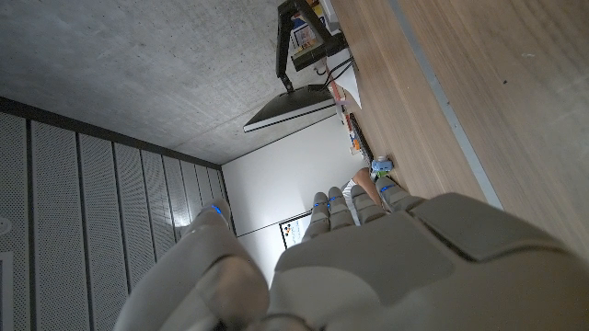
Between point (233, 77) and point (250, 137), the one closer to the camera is point (233, 77).
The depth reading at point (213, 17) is 1.0 metres.
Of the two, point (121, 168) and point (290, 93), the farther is point (121, 168).
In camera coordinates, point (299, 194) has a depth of 2.3 metres.
